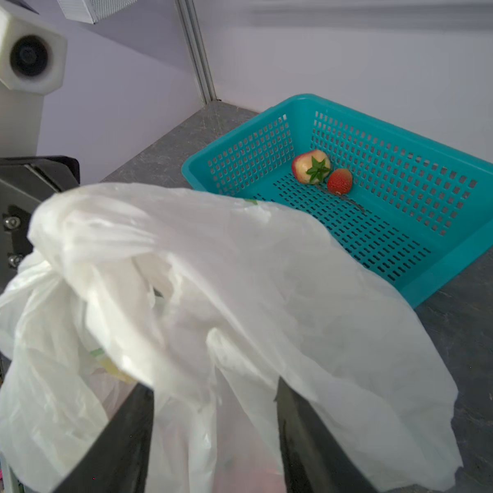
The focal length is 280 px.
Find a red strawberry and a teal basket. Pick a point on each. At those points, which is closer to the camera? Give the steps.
Red strawberry: at (339, 182), depth ≈ 44.0 cm
Teal basket: at (433, 206), depth ≈ 35.5 cm
Compare the depths: 35.5 < 44.0
Closer: teal basket
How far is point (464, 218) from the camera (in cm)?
32.6
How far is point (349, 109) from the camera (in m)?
0.42
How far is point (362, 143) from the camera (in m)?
0.41
